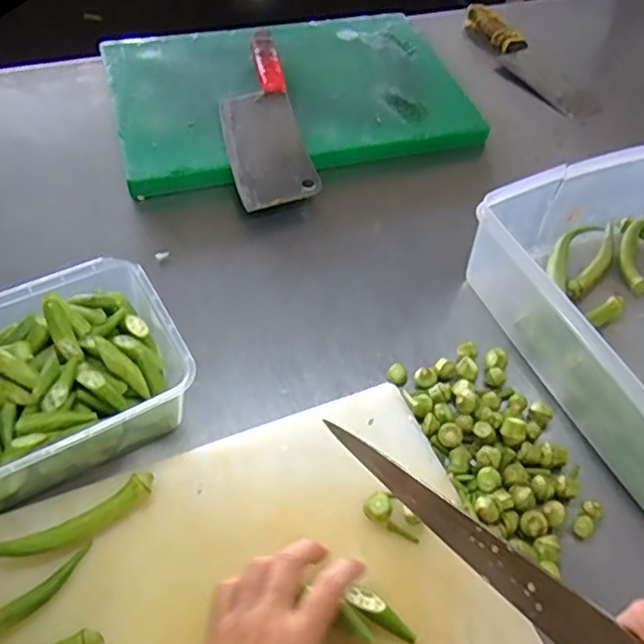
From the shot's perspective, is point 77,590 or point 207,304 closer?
point 77,590

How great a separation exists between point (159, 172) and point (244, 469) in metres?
0.371

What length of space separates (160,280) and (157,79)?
32.6 centimetres

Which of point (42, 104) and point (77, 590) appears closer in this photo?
point (77, 590)

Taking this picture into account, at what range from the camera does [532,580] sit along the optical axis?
1.222 feet

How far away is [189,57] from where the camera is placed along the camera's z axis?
85.7 centimetres

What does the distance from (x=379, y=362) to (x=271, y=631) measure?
27.4 centimetres

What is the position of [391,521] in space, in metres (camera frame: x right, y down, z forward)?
(0.052, 0.149, 0.466)

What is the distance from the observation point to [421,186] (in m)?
0.722

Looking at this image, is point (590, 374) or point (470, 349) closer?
point (590, 374)

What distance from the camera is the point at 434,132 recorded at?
2.553 feet

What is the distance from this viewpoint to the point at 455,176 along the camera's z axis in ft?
2.455

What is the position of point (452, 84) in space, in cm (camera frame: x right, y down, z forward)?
(17.5, -31.8, 84.3)

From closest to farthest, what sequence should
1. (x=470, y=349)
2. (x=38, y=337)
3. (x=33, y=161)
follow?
(x=38, y=337), (x=470, y=349), (x=33, y=161)

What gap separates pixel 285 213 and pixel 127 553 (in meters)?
0.388

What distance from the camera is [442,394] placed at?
544mm

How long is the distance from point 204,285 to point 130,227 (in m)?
0.124

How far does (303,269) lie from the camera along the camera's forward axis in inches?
25.48

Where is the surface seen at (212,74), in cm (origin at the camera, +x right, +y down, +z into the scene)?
(-14.3, -32.5, 82.5)

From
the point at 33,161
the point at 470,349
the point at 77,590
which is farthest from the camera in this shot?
the point at 33,161

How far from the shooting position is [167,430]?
528mm

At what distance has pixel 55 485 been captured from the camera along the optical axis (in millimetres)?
497

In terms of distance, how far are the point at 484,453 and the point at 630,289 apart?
0.276m
